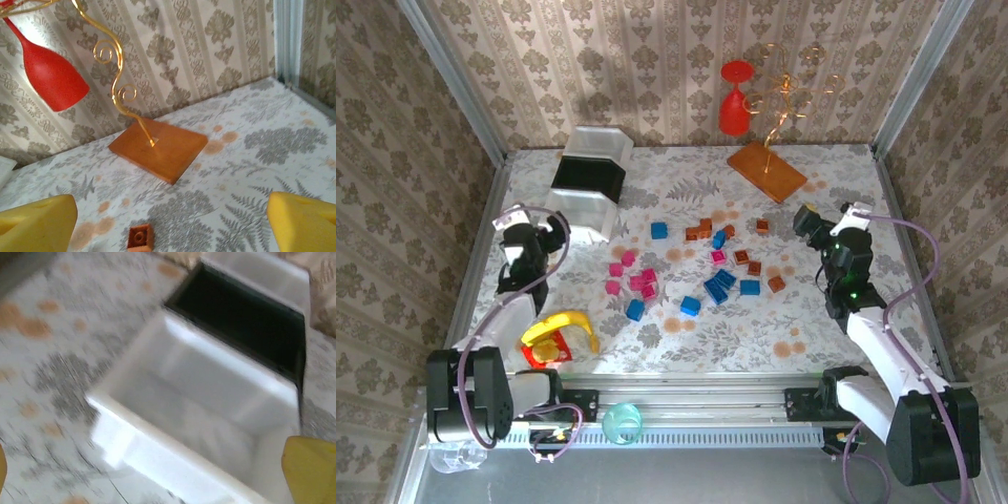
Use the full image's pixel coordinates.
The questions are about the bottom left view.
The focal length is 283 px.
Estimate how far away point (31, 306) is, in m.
0.328
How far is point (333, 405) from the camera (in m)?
0.361
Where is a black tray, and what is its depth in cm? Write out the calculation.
Pixel: (244, 317)
Edge pixels: (187, 276), (305, 361)
Size in the image = √((305 − 187)² + (361 − 276)²) = 145 px
Real size ≈ 15.2 cm
Depth = focal length × real size ÷ size in the image = 283 × 15.2 ÷ 145 = 29.7 cm
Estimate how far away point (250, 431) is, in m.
0.296
